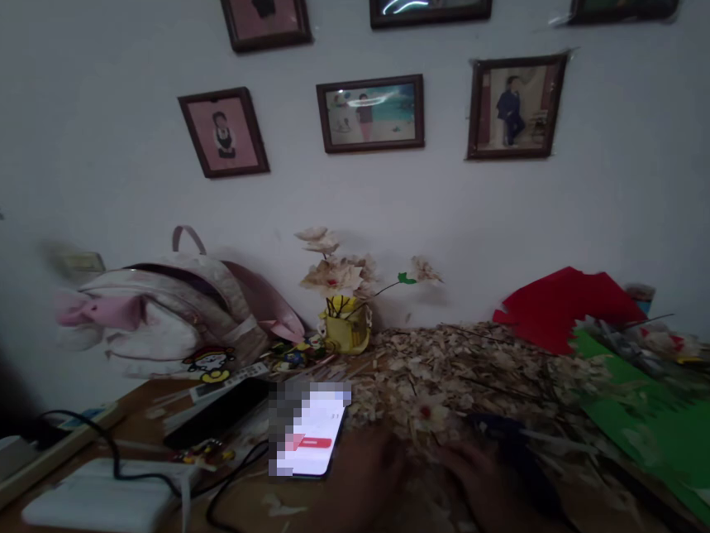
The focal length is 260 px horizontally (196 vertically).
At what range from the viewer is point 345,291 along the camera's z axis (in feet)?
1.13

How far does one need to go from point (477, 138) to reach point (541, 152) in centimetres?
12.9

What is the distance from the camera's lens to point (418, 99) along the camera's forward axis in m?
0.47

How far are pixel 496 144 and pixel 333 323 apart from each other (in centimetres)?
58.1

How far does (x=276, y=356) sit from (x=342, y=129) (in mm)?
641

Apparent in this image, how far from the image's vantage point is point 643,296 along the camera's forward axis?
461 mm

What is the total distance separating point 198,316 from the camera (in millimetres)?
491

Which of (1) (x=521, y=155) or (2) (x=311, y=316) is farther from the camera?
(2) (x=311, y=316)

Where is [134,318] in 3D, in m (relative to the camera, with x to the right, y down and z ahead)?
(-0.326, 0.105, 0.443)

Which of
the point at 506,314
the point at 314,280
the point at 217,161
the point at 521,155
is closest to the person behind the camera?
the point at 314,280

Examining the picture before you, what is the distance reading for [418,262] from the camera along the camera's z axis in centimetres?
46.5

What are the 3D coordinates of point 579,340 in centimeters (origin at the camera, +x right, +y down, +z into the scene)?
(47.4, 21.0, 48.6)

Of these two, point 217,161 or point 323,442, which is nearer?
point 323,442

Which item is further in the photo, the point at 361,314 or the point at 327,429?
the point at 361,314

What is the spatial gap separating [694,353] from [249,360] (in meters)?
0.78

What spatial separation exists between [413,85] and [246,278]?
0.65m

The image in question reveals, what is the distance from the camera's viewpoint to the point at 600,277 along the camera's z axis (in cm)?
48.6

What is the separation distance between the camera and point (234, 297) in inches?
22.55

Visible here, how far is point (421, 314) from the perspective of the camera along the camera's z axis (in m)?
0.63

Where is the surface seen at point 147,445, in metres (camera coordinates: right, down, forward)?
(-0.279, 0.327, 0.404)

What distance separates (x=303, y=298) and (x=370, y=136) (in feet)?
1.67

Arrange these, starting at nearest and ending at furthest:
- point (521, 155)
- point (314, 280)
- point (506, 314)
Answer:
point (314, 280)
point (521, 155)
point (506, 314)

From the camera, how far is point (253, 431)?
415mm
